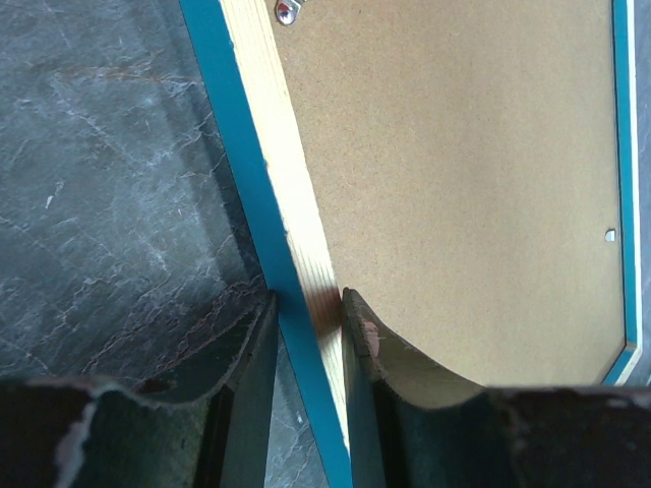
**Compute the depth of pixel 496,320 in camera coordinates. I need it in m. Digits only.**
0.24

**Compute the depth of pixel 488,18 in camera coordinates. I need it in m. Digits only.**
0.21

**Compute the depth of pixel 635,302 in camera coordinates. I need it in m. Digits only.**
0.39

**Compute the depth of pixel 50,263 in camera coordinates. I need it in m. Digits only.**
0.11

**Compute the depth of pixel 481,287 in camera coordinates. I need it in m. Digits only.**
0.23

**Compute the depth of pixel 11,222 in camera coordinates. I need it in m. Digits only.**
0.10

